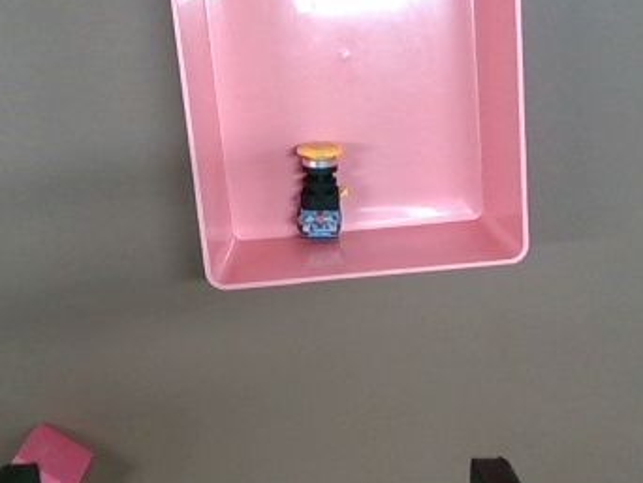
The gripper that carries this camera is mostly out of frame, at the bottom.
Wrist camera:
gripper line to the button located at [320, 186], vertical (wrist cam) (cm) ... up: 2.4
the button located at [320, 186] left/right of gripper ... right
the tray located at [187, 53] left-right relation to gripper ... left
the button located at [320, 186] observed depth (cm) ... 60.4
